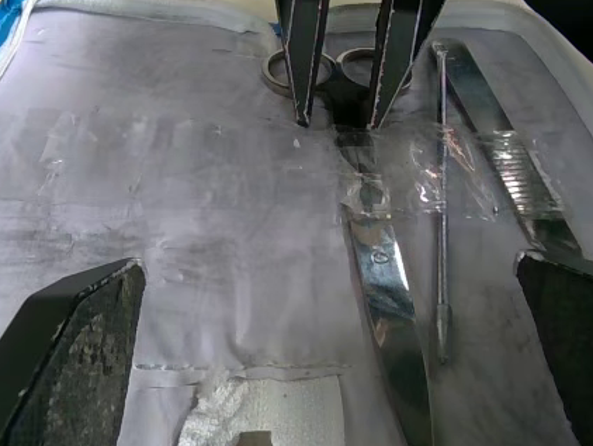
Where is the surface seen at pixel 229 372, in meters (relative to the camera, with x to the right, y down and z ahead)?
(-0.012, 0.026, 0.098)

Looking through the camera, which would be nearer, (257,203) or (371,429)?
(371,429)

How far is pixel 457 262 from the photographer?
0.385ft

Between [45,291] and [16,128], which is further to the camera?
[16,128]

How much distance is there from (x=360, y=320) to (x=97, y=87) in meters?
0.10

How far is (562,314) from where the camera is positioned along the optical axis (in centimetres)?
8.5

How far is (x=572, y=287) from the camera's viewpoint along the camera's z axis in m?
0.08

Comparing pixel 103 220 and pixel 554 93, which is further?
pixel 554 93

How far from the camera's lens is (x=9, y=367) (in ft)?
0.20

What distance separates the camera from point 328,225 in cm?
12.2

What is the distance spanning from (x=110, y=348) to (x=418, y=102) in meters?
0.11

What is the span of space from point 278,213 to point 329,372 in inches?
1.53

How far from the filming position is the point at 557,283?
3.41 inches

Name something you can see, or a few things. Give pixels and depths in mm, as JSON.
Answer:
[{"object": "thin probe", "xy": [443, 232], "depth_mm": 122}]

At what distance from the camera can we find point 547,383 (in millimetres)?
99

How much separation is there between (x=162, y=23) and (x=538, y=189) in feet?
0.41

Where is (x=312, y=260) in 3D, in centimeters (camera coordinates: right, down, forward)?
(0.3, 0.8, 11.6)

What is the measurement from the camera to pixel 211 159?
133mm
